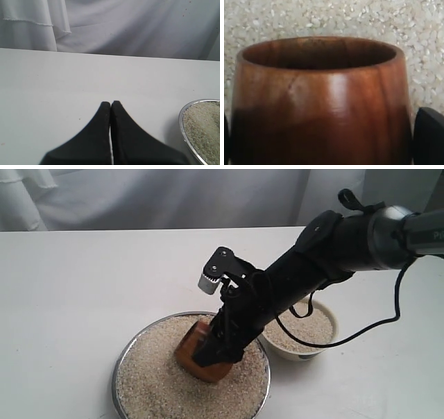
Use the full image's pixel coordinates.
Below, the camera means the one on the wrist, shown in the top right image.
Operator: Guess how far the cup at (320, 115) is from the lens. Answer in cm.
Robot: Relative to the camera, the cup at (320, 115) sits at a depth of 9.2 cm.
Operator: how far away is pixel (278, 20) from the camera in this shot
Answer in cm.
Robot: In camera coordinates, pixel (278, 20) has a depth of 17.2 cm.
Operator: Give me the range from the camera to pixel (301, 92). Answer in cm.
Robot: The camera depth at pixel (301, 92) is 9.1 cm.
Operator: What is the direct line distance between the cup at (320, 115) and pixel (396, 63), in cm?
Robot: Taking depth into account, the cup at (320, 115) and pixel (396, 63) are 3.2 cm apart.
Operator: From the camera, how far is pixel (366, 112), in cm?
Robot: Pixel (366, 112) has a depth from the camera of 9.5 cm.
